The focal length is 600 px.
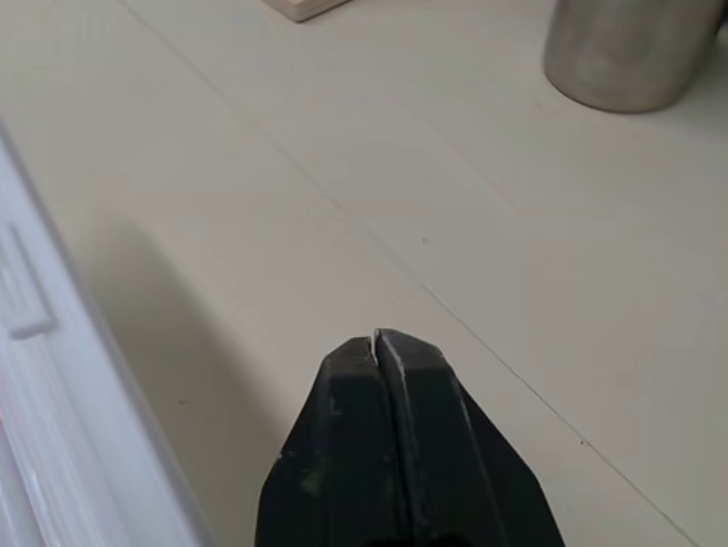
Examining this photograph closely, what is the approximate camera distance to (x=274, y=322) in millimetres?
222

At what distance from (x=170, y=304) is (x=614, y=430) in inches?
6.42

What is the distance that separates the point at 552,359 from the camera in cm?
21.9

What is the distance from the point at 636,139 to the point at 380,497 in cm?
28.4

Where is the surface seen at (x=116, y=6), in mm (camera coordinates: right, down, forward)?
(-155, -167, 367)

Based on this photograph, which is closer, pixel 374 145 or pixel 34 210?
pixel 34 210

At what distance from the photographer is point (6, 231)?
0.414 feet

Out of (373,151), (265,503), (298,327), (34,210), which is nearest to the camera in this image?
(265,503)

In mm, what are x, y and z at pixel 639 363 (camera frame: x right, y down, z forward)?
(97, 32, 218)

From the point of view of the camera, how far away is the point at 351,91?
12.37 inches

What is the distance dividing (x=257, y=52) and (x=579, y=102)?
174mm

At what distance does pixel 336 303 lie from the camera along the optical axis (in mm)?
229

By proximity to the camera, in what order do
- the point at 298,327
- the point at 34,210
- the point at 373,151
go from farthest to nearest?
the point at 373,151 > the point at 298,327 > the point at 34,210

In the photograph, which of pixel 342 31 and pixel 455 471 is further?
pixel 342 31

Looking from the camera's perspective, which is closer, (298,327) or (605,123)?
(298,327)

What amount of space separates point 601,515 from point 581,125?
0.192m

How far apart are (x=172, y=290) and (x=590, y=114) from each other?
0.221 meters

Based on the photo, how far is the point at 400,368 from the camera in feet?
0.253

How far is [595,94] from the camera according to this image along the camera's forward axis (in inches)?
12.07

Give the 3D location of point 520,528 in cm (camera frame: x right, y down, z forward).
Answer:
(1.6, 2.6, 6.1)

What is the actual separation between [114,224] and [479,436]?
220 millimetres

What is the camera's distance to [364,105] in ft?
1.011

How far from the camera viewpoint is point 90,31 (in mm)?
350
